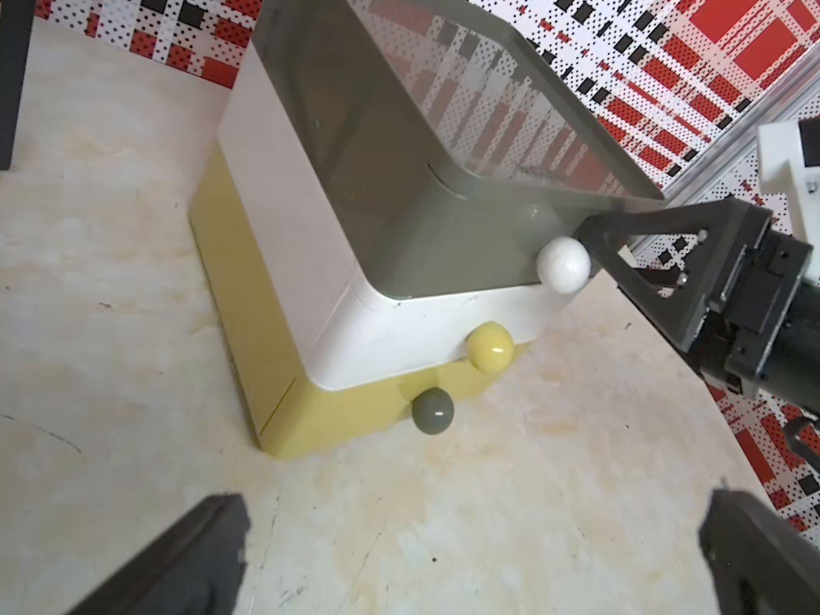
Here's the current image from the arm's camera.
- Which word, left or right, makes 'the white knob is not to the ___ of the gripper' false from the camera's view?
= right
- After a vertical flip of this frame, where would the white knob appear: left or right?
= right
